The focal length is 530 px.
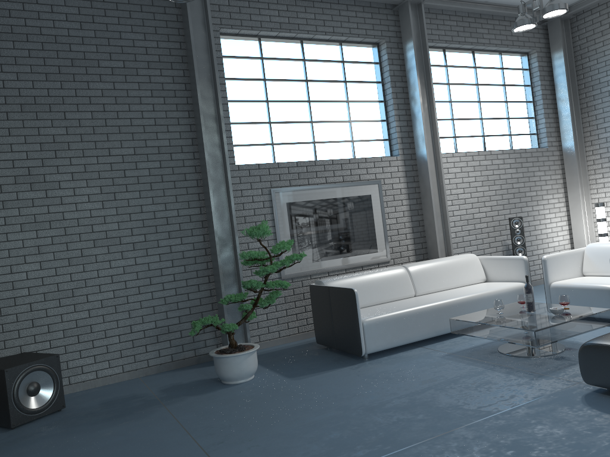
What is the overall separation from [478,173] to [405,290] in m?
2.56

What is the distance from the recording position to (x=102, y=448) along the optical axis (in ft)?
11.1

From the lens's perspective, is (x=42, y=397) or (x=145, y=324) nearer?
(x=42, y=397)

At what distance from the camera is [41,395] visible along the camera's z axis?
419 cm

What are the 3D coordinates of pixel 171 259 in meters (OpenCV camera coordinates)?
(-1.35, 0.31, 5.32)

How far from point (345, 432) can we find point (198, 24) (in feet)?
13.7

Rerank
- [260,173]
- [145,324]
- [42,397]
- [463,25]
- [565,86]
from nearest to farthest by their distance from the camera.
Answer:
[42,397] < [145,324] < [260,173] < [463,25] < [565,86]

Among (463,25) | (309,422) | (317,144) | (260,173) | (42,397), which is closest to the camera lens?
(309,422)

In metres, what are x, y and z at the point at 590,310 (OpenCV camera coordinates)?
(2.32, 0.67, 4.30)

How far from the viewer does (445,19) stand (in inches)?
282

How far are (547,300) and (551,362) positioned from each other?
1597 mm

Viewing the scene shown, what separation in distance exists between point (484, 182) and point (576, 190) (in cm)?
161

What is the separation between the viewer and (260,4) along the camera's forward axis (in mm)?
5918

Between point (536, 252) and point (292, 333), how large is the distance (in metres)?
4.06

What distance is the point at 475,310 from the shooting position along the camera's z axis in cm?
528

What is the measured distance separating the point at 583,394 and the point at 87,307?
4129 mm

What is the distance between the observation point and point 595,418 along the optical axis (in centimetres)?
295

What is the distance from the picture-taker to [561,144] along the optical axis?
8.11 m

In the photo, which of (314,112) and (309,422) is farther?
(314,112)

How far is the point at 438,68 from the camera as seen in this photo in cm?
732

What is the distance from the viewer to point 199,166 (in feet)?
18.1

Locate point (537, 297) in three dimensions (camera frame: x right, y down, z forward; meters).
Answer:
(2.96, 0.88, 6.73)

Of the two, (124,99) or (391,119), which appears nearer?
(124,99)
